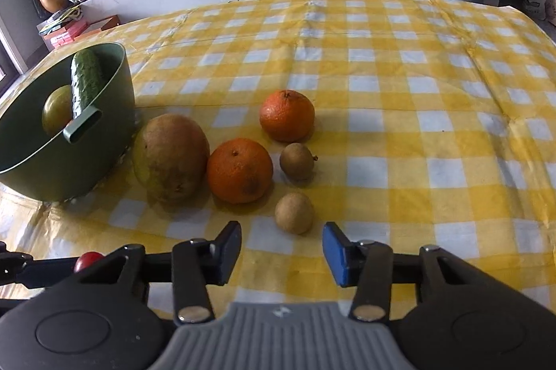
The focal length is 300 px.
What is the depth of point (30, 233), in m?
0.215
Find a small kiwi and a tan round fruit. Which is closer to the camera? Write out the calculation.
Small kiwi: pixel (297, 159), depth ≈ 20.8 cm
Tan round fruit: pixel (294, 210), depth ≈ 18.1 cm
Compare the depths: 18.1 < 20.8
Closer: tan round fruit
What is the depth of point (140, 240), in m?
0.204
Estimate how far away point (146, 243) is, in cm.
20.1
